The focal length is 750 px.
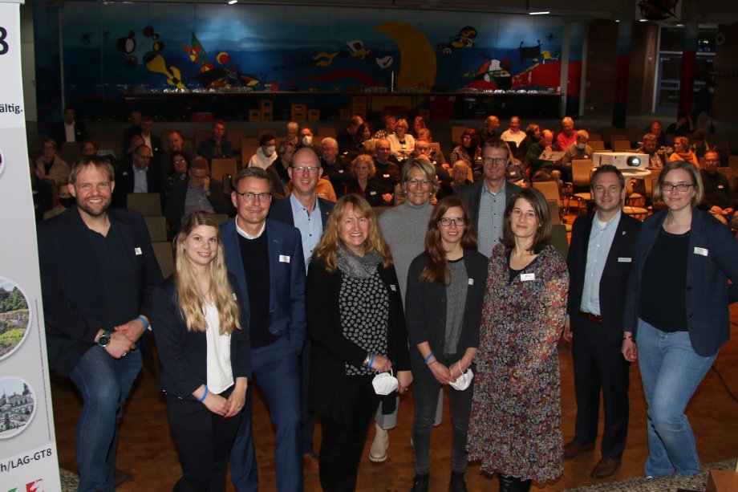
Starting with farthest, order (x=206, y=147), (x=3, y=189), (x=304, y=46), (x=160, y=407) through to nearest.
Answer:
(x=304, y=46) → (x=206, y=147) → (x=160, y=407) → (x=3, y=189)

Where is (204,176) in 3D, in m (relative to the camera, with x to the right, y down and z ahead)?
(-1.72, -0.73, 7.92)

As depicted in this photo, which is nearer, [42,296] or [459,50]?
[42,296]

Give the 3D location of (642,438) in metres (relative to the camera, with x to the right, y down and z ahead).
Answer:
(1.74, 1.22, 4.79)

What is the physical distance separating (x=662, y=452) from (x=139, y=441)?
3.05m

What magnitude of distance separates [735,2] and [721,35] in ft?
14.9

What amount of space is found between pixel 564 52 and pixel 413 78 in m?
4.39

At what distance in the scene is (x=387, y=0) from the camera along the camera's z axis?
55.4 ft

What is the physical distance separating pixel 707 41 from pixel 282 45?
16.1 meters

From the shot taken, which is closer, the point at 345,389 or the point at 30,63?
the point at 345,389

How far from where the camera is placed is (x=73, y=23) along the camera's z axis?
1650cm

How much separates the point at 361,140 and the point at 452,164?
1.85 meters

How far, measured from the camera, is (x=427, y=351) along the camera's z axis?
3.76 metres

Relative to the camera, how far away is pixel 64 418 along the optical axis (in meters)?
4.98

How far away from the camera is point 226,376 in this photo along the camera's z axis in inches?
131

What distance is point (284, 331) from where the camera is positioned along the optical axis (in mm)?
3783

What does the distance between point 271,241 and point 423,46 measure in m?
16.8

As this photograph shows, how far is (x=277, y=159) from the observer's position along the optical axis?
9.29m

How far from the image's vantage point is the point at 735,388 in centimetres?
560

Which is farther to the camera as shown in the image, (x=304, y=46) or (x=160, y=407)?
(x=304, y=46)

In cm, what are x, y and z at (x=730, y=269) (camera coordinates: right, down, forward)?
(169, 11, 353)

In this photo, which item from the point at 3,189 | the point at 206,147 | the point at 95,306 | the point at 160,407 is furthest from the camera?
the point at 206,147

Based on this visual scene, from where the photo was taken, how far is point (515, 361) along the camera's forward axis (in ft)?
11.4
